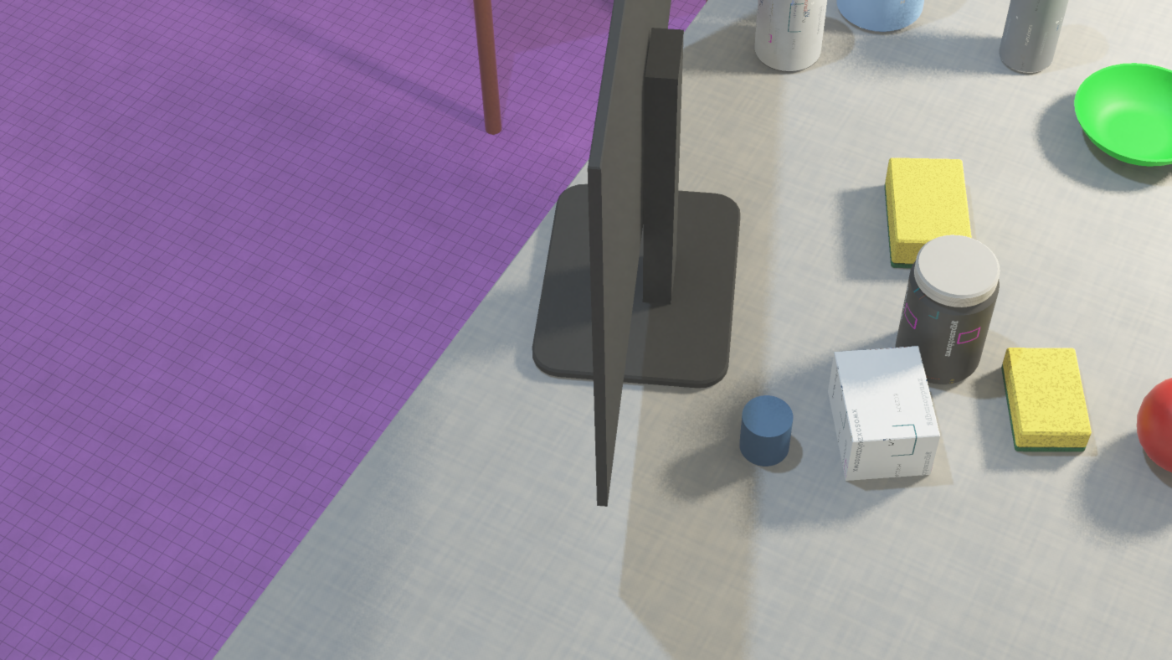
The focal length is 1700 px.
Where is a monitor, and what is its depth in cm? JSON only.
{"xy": [674, 260], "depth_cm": 148.5}
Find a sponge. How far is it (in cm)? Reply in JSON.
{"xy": [923, 204], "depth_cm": 151.8}
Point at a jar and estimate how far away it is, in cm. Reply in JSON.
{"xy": [949, 306], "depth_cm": 136.1}
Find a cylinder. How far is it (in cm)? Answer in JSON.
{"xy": [766, 430], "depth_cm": 136.5}
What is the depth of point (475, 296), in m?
2.588
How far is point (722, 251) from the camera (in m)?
1.525
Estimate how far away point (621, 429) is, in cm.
142.1
